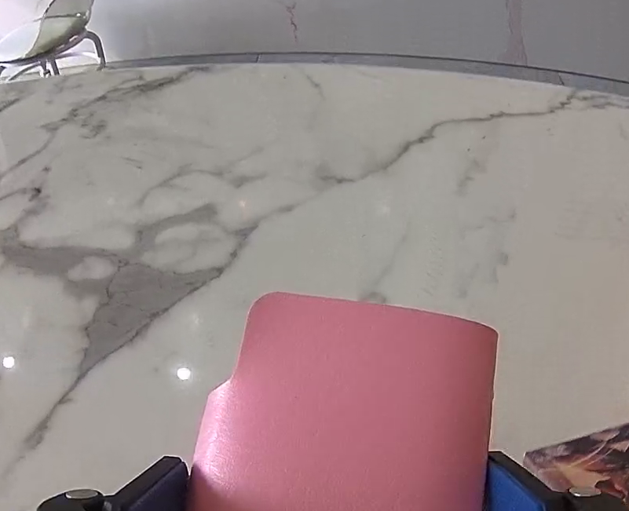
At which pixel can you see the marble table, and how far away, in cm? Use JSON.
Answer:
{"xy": [254, 210], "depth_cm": 34.4}

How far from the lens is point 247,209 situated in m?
0.34

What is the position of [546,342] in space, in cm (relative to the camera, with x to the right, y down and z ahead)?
(11.3, 4.0, 26.7)

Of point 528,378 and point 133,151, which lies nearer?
point 528,378

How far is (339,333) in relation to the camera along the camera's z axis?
0.14 meters

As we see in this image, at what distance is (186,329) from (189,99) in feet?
0.79

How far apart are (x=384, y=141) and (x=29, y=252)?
0.794 ft

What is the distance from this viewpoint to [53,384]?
0.26m

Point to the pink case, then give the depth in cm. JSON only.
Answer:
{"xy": [349, 446], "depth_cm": 12.6}

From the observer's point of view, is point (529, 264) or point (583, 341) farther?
point (529, 264)

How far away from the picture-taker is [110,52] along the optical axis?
1487 millimetres

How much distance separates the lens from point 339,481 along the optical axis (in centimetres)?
12.2

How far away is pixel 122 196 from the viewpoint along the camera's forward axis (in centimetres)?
36.0

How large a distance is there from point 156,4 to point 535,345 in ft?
4.71

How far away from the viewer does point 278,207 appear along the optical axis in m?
0.34

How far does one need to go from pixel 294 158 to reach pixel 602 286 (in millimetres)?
208

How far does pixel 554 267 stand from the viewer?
0.30 meters

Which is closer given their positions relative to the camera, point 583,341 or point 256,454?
point 256,454

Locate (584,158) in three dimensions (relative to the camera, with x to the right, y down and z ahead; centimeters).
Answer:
(19.2, -7.4, 38.7)
